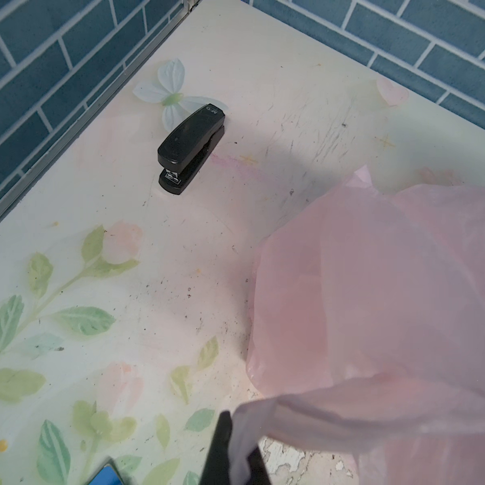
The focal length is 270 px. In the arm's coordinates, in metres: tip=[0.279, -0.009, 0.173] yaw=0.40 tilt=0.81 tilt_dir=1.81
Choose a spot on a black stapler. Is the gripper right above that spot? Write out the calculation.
Black stapler: pixel (189, 146)
Where the gripper would land: (228, 423)
Gap right in the picture ≈ -0.020 m
Gap up in the picture ≈ 0.218 m
Picture right, in the arm's axes = (cos(yaw), sin(yaw)) = (cos(0.40), sin(0.40)) = (0.921, 0.389)
Picture up, in the arm's axes = (-sin(yaw), cos(yaw)) = (-0.389, 0.921)
Move = gap right × picture right + gap up × picture up = -0.020 × (0.921, 0.389) + 0.218 × (-0.389, 0.921) = (-0.103, 0.193) m
Goal = tip + move = (0.279, -0.009) + (-0.103, 0.193) = (0.176, 0.184) m
Distance to move = √((-0.103)² + 0.193²) = 0.219 m
Lined up (within 0.02 m)? 0.219 ≥ 0.02, so no
